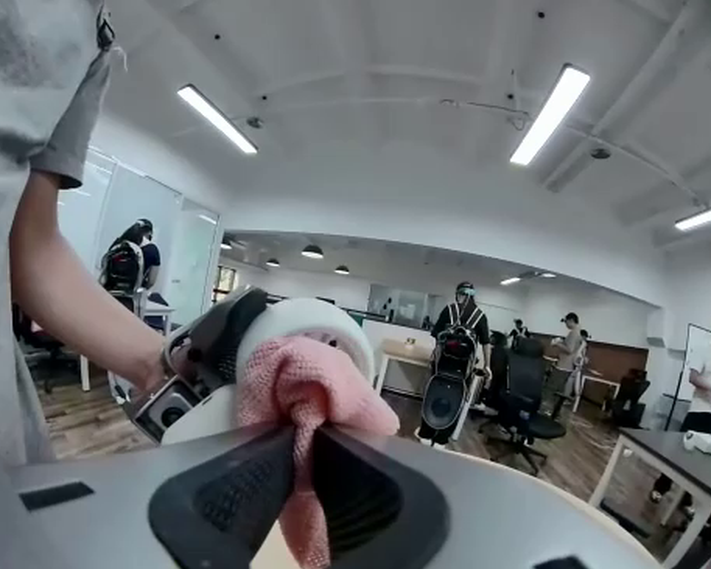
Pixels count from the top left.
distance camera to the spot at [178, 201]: 2.9 meters.
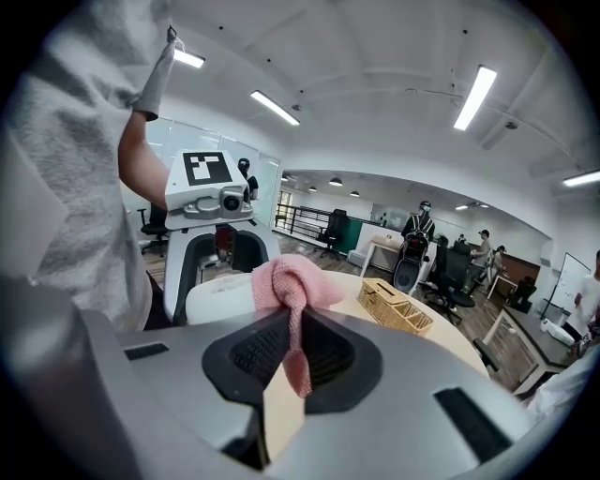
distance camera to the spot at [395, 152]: 2.5 meters.
